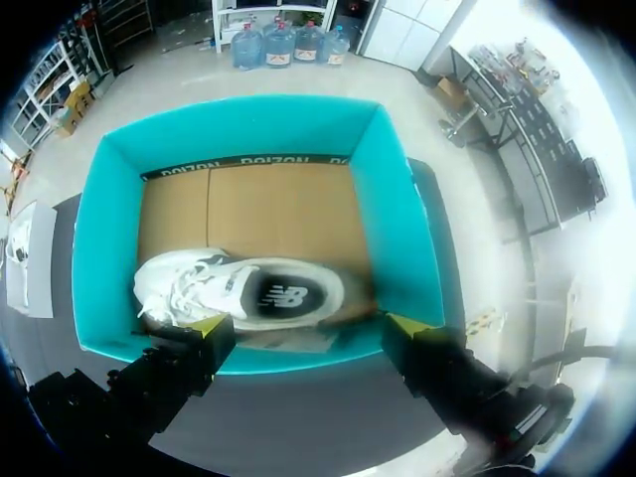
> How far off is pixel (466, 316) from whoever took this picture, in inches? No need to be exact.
47 in
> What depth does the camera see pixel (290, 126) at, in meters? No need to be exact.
0.26 m
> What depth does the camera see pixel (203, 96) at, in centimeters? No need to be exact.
129 cm
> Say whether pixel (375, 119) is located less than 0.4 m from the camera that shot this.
yep
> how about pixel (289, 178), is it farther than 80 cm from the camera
nope
